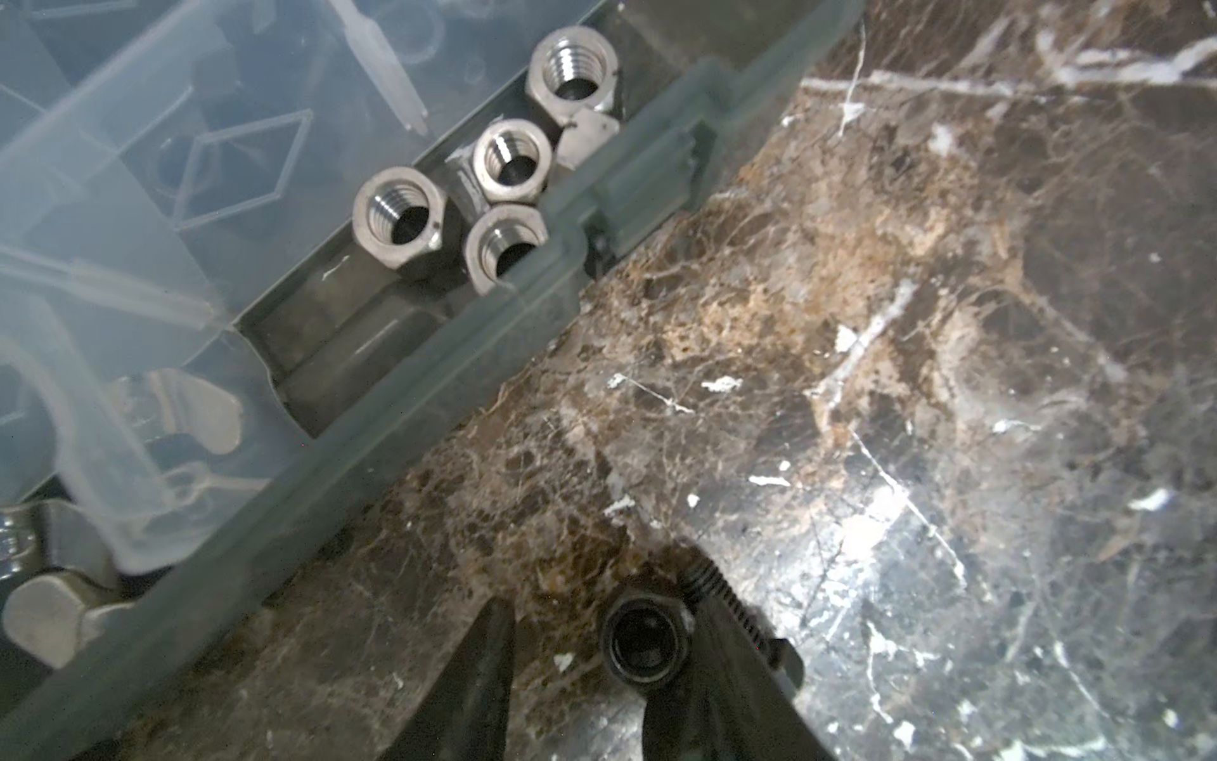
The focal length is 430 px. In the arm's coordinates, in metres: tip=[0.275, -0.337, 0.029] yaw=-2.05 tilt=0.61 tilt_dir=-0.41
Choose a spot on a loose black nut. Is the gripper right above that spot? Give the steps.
Loose black nut: pixel (644, 642)
Where the gripper would land: (603, 611)
Error right in the picture ≈ 0.010 m
Error up in the picture ≈ -0.007 m
Picture right, in the arm's axes = (cos(yaw), sin(yaw)) = (cos(-2.05), sin(-2.05)) = (-0.461, -0.887)
Picture up, in the arm's axes = (-sin(yaw), cos(yaw)) = (0.887, -0.461)
Move = error right · picture right + error up · picture up = 0.010 · (-0.461, -0.887) + (-0.007) · (0.887, -0.461) = (-0.011, -0.006) m
Target = tip + move = (0.275, -0.337) + (-0.011, -0.006) = (0.264, -0.343) m
Distance to move = √((-0.011)² + (-0.006)²) = 0.013 m
Lined up (within 0.02 m)? 0.013 < 0.02, so yes
